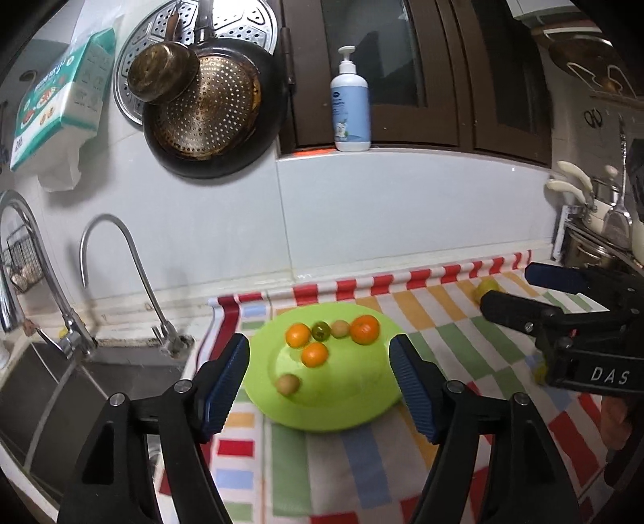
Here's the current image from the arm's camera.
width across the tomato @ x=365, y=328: 4.1 cm
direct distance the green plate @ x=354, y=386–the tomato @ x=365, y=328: 8.1 cm
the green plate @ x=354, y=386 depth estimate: 27.2 cm
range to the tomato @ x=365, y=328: 31.9 cm
